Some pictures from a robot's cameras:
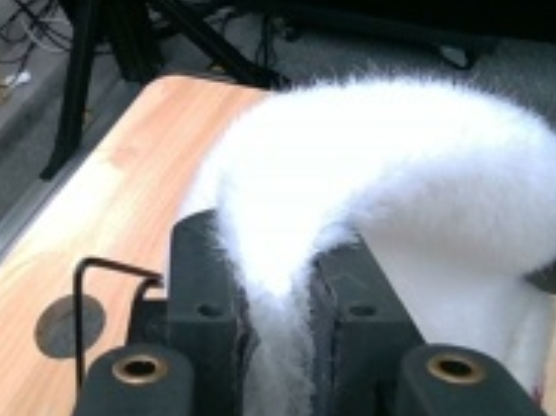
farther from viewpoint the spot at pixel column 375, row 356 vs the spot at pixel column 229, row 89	The spot at pixel column 229, row 89.
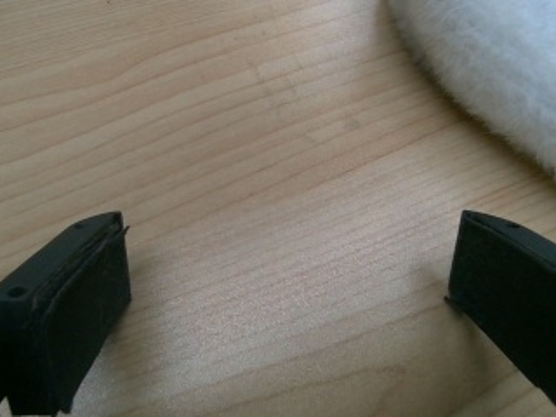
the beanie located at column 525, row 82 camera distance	0.11 m.
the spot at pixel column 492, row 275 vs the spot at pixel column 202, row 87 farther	The spot at pixel column 202, row 87.
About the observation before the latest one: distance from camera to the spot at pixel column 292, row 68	1.54 m.
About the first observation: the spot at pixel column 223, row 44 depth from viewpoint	1.42 m.
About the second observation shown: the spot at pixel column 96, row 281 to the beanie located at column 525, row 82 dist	0.12 m.
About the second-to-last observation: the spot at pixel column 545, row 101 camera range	1.37 m.
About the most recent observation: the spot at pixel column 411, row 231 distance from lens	0.11 m.
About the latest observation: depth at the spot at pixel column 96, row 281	0.07 m.
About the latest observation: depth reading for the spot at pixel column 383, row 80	0.14 m.
